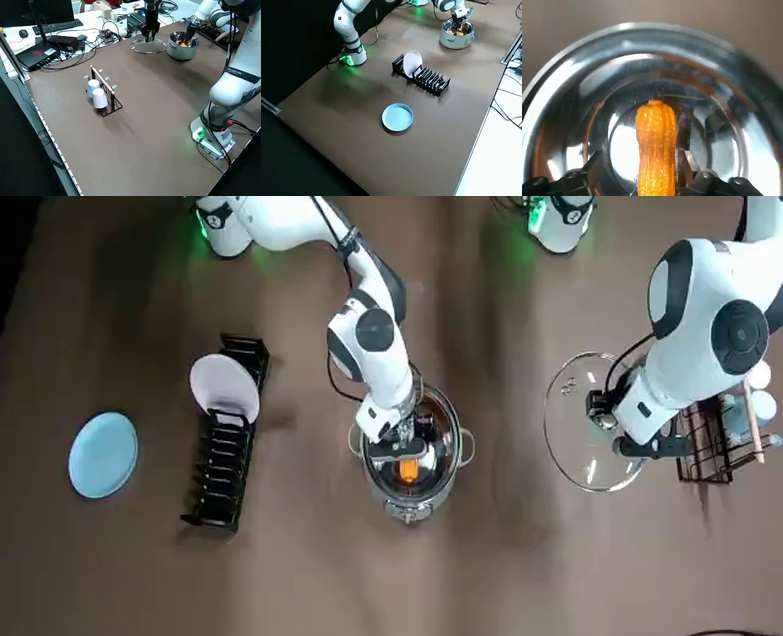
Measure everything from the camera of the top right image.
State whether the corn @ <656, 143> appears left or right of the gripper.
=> right
